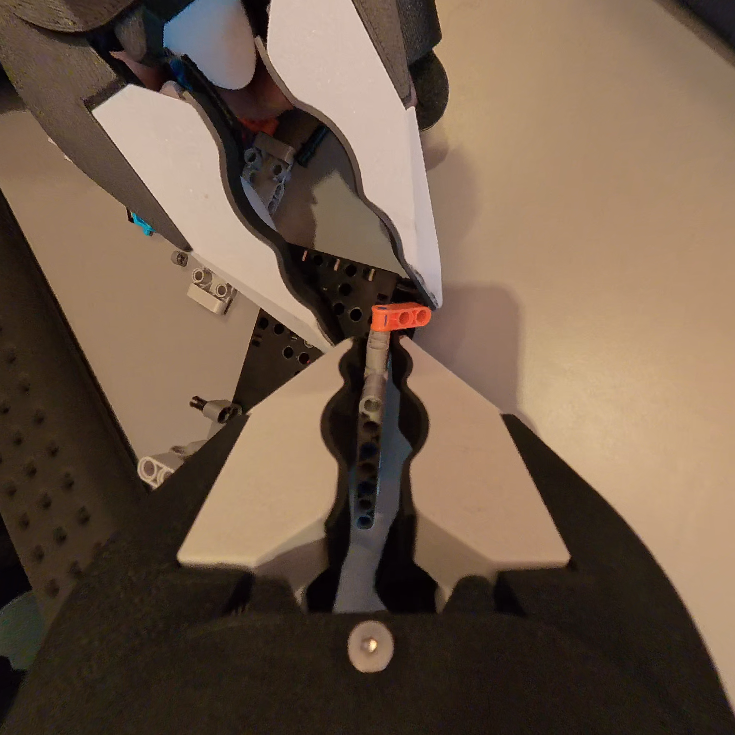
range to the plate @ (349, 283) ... 158mm
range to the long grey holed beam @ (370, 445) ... 132mm
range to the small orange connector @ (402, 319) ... 144mm
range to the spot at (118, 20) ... 96mm
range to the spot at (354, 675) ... 46mm
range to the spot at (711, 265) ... 136mm
